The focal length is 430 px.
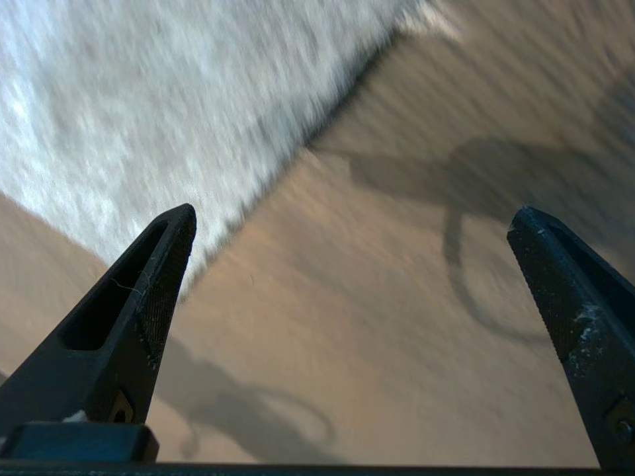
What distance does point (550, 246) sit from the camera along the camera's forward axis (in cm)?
9.8

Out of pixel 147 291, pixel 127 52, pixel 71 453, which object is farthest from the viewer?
pixel 127 52

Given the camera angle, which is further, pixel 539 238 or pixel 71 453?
pixel 539 238

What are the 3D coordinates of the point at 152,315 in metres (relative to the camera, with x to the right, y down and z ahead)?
(-0.035, 0.016, 0.090)

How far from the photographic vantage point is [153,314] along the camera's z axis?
0.091 m

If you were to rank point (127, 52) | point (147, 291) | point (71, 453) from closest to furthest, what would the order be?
point (71, 453) < point (147, 291) < point (127, 52)

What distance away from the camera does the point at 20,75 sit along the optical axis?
0.167 meters

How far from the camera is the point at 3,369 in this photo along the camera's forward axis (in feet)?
1.726

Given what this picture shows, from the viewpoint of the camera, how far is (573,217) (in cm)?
11.6

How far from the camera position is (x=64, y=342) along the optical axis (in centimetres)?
7.5

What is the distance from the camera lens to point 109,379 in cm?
7.1

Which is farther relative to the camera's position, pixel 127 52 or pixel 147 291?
pixel 127 52

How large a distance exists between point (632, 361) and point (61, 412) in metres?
0.091

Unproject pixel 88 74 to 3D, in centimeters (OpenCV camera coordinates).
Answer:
(-8.2, -5.8, 15.3)

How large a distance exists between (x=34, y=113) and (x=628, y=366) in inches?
8.55

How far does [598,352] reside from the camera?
7.9 centimetres

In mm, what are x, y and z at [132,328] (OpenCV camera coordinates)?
(-35, 17, 80)

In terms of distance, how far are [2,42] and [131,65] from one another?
0.060m

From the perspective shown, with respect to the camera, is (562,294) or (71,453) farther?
(562,294)

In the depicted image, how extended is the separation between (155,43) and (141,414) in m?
0.107

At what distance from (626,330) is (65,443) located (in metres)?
0.091

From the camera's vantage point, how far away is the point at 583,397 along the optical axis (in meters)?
0.086

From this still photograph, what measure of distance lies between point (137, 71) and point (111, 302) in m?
0.091
